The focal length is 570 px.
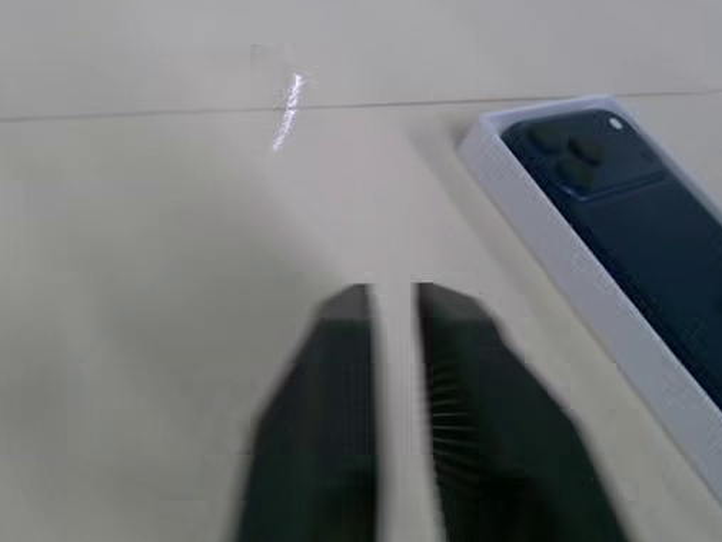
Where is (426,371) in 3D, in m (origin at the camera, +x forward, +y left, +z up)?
(0.083, -0.010, -0.015)

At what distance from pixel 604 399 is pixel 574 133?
10.8 centimetres

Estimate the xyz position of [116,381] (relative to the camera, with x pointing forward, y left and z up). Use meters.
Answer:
(0.136, 0.060, -0.027)

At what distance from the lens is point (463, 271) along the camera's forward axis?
201mm

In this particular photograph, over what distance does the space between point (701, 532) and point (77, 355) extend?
0.614 feet

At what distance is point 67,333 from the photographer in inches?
5.48

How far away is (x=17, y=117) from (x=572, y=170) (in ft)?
0.641

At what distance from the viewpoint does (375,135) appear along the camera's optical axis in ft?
0.733

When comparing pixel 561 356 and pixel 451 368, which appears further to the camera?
pixel 561 356

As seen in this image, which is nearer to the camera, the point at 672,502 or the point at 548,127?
the point at 672,502

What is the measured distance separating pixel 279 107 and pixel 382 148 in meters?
0.043

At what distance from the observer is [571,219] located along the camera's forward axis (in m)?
0.204

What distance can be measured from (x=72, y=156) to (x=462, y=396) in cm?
15.3

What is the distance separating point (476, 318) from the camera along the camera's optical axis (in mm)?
81

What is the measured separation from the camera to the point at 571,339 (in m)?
0.201

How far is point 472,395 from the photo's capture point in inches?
2.69

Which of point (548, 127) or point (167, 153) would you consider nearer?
point (167, 153)

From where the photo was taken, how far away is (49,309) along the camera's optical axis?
0.464 feet

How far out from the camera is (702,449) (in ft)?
0.606

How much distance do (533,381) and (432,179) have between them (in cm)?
15.7

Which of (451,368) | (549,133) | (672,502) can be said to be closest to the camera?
(451,368)

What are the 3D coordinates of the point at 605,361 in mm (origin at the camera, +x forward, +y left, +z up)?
(201, -86, -32)

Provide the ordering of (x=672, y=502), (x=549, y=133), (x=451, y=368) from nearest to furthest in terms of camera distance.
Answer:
(x=451, y=368) < (x=672, y=502) < (x=549, y=133)
